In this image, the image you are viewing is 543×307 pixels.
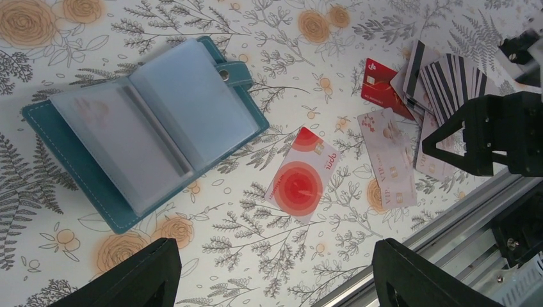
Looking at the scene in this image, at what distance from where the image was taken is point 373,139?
12.51 inches

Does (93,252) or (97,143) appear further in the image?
(93,252)

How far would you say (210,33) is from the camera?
10.36 inches

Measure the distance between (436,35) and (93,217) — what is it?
459mm

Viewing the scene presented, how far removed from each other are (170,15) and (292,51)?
12.4cm

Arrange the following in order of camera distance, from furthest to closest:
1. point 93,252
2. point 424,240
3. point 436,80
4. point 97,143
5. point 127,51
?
point 436,80 > point 424,240 > point 127,51 > point 93,252 > point 97,143

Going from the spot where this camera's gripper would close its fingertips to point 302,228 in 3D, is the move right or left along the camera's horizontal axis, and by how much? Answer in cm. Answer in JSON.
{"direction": "right", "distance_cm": 2.8}

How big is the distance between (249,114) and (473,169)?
0.654 ft

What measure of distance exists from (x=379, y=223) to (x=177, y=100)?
0.806 feet

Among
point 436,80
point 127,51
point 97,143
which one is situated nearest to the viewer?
point 97,143

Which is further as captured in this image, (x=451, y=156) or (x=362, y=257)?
(x=362, y=257)

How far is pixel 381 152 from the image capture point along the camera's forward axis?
0.320 metres

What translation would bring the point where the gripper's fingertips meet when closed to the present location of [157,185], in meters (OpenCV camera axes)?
(-0.087, -0.010, 0.110)

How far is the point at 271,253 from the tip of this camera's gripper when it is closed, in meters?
0.173

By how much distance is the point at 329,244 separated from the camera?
0.281 meters

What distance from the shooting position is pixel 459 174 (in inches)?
14.41

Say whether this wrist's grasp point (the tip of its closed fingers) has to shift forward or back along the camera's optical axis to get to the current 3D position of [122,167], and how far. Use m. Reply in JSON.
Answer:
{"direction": "forward", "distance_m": 0.096}

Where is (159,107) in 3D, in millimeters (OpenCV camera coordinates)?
(-93, -37, 226)

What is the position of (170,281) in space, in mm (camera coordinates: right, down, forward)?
(-33, 41, 88)

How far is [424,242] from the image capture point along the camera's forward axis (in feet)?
1.082

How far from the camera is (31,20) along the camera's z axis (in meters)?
0.212

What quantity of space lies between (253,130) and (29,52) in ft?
0.593

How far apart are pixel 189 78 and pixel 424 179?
0.296 metres

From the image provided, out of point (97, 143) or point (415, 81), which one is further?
point (415, 81)

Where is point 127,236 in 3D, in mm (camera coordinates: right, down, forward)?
(-115, 66, 217)

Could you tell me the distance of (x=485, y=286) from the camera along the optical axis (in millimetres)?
351

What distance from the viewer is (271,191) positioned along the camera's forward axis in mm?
266
